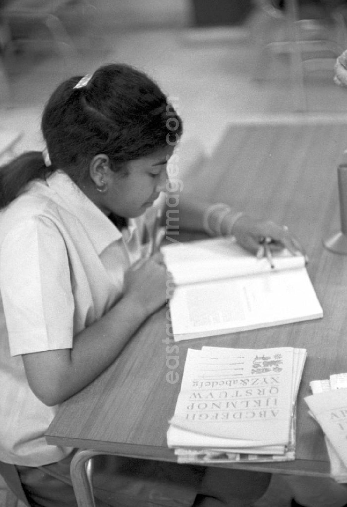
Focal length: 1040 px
Between the stack of paper sheet at (237, 404) and the open book at (234, 289), the object deeper in the scene is the open book.
Measured from the camera, the stacked bangle at (218, 219) is 1.70 m away.
The z-distance from the camera to point (238, 276) is 1.54 m.
Judging by eye, point (121, 196) is 1.47 m from the camera.
